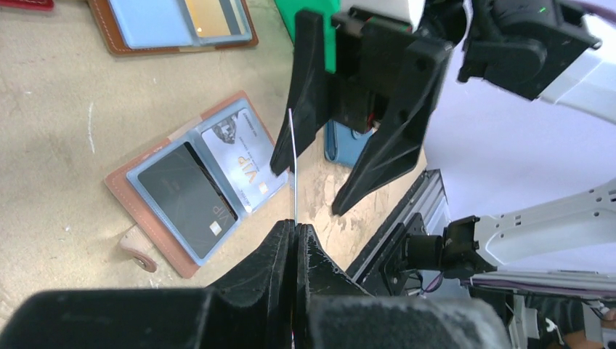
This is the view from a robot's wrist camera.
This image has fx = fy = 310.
Hey, quick question: would the grey credit card at pixel (x=176, y=181) be narrow enough for the gripper if the fingers open to 10 centimeters? Return a boolean. true
Measured from the camera's view, what's the offset of the grey credit card at pixel (x=176, y=181) from the light grey VIP card at pixel (x=238, y=142) in left/right, up/down and forward/back? In cm, please. left by 4.0 centimeters, down by 3.6 centimeters and back by 4.4 centimeters
